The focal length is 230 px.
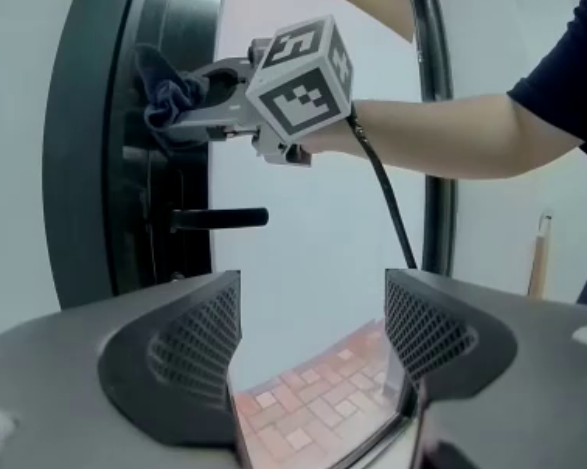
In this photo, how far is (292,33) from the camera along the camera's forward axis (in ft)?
0.481

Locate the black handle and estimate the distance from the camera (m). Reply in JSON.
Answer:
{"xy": [216, 219], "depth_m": 0.261}

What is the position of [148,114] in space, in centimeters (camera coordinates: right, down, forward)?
(-13.9, -10.4, 18.1)

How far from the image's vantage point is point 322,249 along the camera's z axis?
483 mm

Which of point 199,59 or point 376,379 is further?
point 376,379

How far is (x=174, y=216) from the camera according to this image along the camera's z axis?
26.7 cm

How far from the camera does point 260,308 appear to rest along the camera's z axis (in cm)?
42.5

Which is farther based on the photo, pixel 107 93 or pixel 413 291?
pixel 107 93

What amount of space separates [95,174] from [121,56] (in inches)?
5.18

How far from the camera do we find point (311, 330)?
51.4cm

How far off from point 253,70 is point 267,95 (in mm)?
66

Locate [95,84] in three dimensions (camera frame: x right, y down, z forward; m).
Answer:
(-0.204, -0.133, 0.164)

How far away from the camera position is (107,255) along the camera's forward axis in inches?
8.82

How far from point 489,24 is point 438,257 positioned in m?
0.864

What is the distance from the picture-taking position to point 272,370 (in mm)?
476

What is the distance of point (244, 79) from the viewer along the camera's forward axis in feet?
0.644

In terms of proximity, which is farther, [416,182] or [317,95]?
[416,182]

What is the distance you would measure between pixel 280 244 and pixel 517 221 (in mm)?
751
